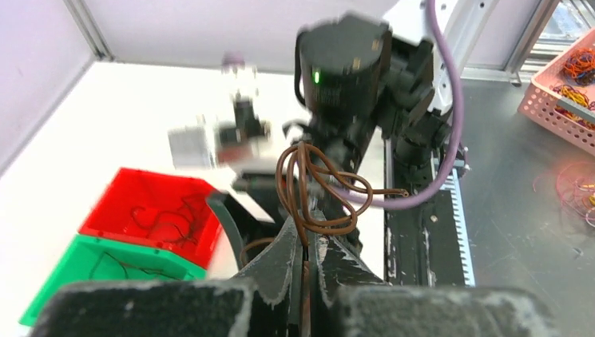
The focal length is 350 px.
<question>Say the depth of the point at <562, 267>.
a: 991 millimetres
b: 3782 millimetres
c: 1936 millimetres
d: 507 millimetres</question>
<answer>d: 507 millimetres</answer>
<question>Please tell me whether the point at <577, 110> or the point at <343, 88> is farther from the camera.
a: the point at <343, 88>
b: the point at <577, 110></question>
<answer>b: the point at <577, 110></answer>
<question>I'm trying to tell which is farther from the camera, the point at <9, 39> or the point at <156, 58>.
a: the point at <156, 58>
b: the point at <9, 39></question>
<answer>a: the point at <156, 58></answer>
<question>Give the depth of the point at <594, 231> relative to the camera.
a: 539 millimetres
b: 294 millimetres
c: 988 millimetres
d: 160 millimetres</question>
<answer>a: 539 millimetres</answer>
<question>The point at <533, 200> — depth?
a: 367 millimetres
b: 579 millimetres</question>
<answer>b: 579 millimetres</answer>
